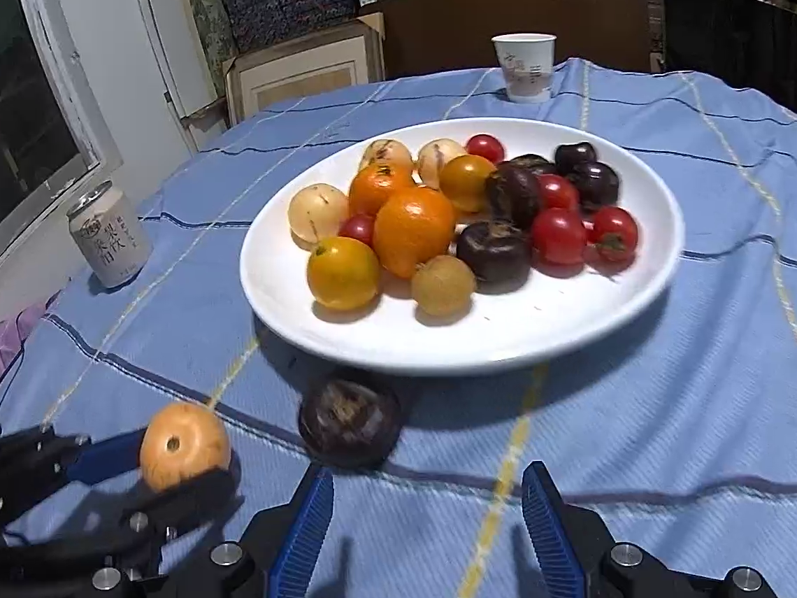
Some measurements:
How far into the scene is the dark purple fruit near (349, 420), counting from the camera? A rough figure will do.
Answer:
17 cm
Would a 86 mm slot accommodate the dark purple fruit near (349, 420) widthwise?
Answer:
Yes
